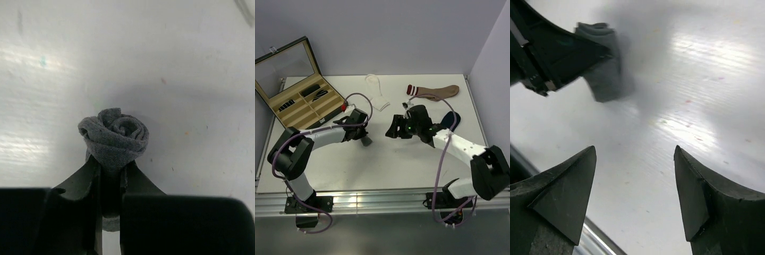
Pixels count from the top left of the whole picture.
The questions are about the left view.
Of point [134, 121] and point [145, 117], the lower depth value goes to point [134, 121].
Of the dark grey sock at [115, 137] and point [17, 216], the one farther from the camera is the dark grey sock at [115, 137].
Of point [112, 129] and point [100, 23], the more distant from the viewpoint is point [100, 23].
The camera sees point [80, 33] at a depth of 16.7 cm.
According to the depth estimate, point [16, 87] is 16.6 cm from the camera.
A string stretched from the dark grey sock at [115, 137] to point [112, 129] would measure 1.2 cm.
